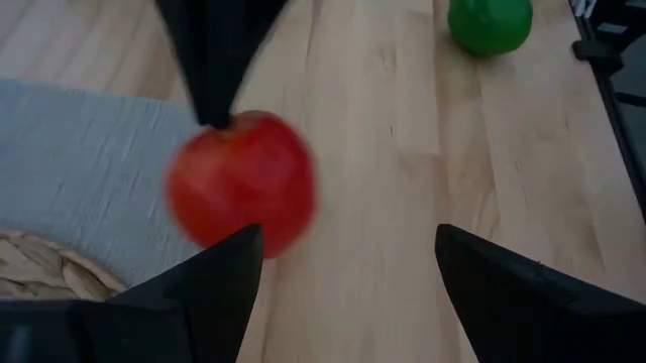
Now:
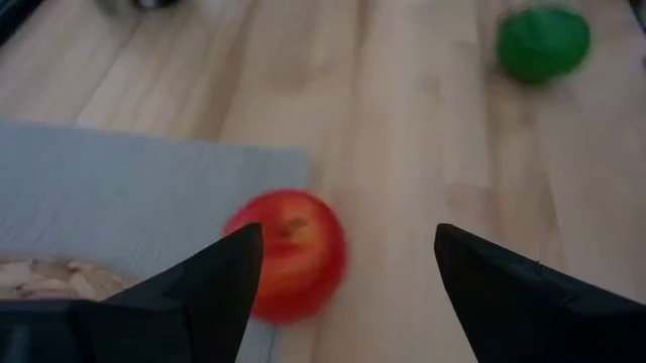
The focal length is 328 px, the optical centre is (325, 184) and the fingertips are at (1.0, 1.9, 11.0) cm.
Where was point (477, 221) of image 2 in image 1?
[427, 187]
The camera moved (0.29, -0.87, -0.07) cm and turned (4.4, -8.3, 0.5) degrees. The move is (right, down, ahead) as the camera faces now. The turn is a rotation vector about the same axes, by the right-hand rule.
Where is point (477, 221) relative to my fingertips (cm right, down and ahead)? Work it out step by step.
In image 1: (427, 187)
Lens distortion: small
Corrected for the turn = (427, 187) rotated by (-4.4, 8.3, -0.5) degrees = (483, 212)
Parallax in y = 212 - 221 = -9 px, too small to triangulate
Depth ≈ 26.8 cm
Right of the camera ≈ 12.6 cm
Down from the camera ≈ 3.0 cm
From the fingertips = (right, down, depth) - fingertips = (12.6, 3.0, 26.8) - (1.0, 1.9, 11.0) = (11.6, 1.1, 15.8) cm
Is that point where the fingertips would close? no
